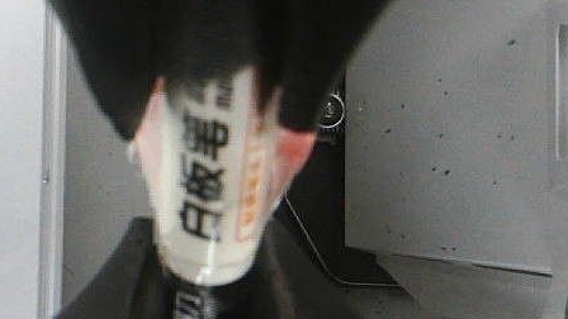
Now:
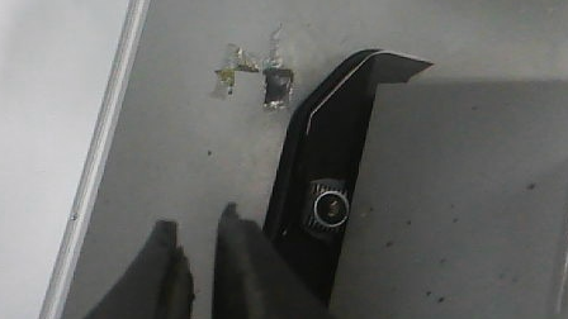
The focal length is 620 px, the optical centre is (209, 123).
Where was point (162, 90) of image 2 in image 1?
hidden
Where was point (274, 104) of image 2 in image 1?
hidden
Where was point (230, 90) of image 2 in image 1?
hidden
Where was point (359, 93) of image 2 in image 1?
out of view
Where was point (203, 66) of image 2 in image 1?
hidden
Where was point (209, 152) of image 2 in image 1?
hidden
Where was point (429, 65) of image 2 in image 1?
out of view
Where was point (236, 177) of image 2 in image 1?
hidden
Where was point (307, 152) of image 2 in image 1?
hidden
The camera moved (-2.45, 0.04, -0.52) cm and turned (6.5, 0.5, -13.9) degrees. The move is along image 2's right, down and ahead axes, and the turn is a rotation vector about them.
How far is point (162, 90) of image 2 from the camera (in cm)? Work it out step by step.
In image 1: hidden, so can't triangulate
Estimated depth ~ 113.5 cm
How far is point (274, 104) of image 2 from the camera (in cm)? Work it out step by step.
In image 1: hidden, so can't triangulate
Estimated depth ~ 113.4 cm
